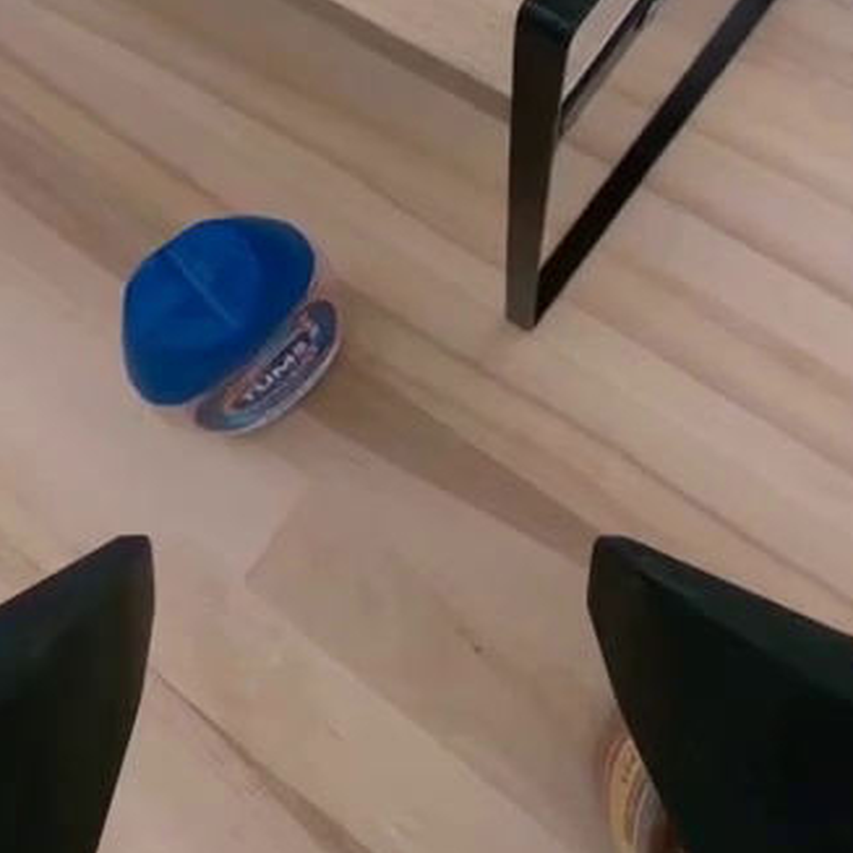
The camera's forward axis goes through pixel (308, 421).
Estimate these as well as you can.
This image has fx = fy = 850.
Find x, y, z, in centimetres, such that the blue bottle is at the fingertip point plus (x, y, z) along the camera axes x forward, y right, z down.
(13.9, -3.1, -5.1)
